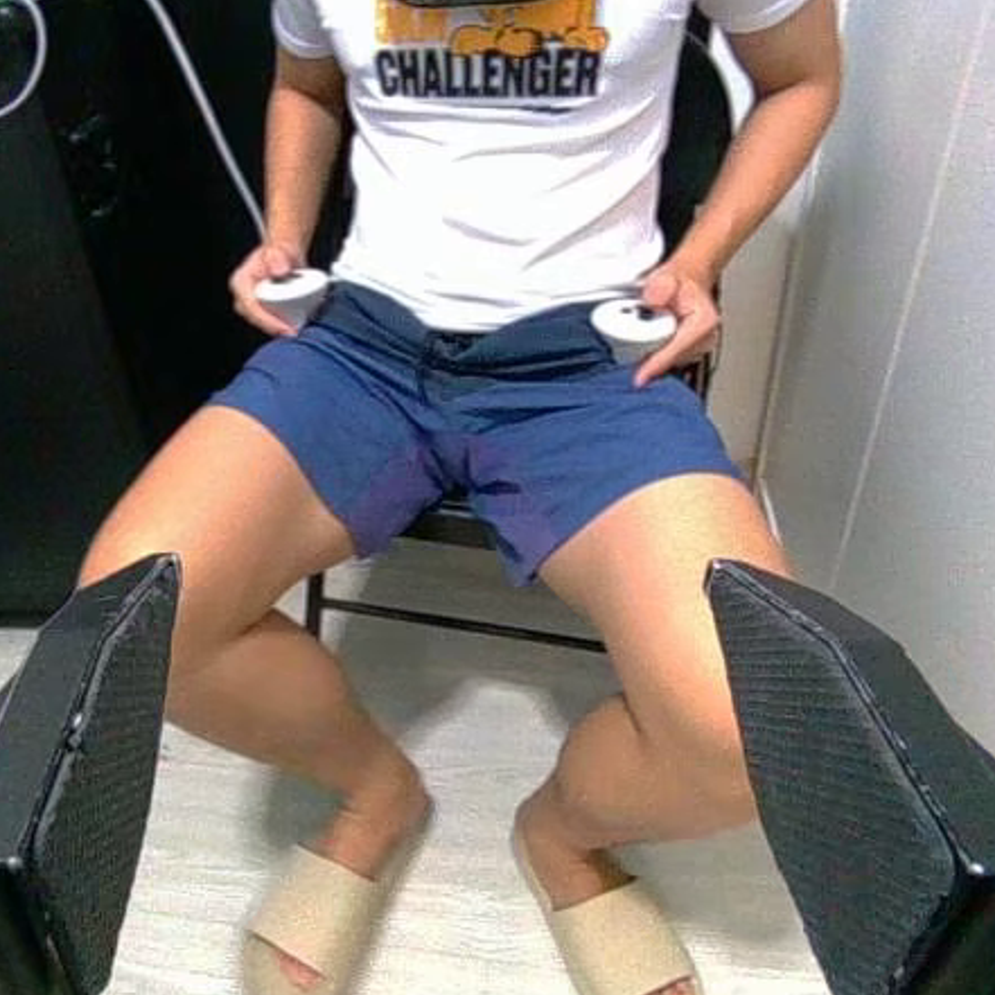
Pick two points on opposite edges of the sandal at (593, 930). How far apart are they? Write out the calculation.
True size ≈ 9.8 cm
Edges: (558, 947), (654, 902)
Size in the image = √((654 - 558)² + (947 - 902)²) = 106 px
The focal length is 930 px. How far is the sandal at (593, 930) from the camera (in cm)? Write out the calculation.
Depth = focal length · true size / size in the image = 930 · 9.8 / 106 = 86.0 cm
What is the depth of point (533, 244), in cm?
77.3
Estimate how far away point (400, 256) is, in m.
0.820
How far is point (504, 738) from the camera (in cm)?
109.8
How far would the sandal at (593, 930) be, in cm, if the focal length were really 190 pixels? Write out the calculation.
Depth = focal length · true size / size in the image = 190 · 9.8 / 106 = 17.6 cm
